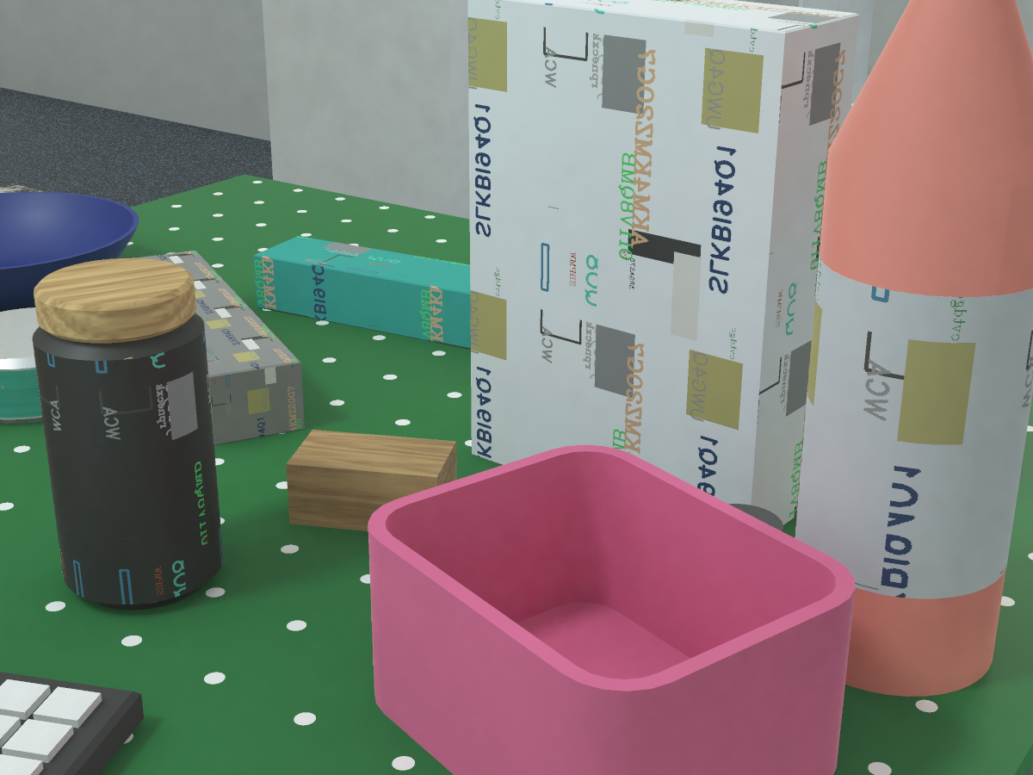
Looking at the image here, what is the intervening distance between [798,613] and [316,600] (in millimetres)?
215

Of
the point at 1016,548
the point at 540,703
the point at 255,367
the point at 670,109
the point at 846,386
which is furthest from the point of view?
the point at 255,367

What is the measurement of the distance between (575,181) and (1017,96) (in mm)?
209

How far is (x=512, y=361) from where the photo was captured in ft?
2.216

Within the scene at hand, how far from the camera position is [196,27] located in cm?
468.4

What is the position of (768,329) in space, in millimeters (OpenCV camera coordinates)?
(100, -23, 587)

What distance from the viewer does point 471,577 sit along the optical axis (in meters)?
0.543

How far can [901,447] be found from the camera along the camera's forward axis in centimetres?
49.1

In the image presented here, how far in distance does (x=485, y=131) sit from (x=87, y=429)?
0.217 metres

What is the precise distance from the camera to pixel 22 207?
99.3cm

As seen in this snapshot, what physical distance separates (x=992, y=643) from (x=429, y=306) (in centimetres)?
40.3

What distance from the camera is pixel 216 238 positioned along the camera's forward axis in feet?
3.410

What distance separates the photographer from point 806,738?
0.464m

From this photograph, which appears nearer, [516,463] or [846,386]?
[846,386]

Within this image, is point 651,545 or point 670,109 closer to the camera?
point 651,545

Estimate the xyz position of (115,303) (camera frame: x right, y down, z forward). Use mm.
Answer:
(-143, -30, 529)

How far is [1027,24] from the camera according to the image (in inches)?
123.47
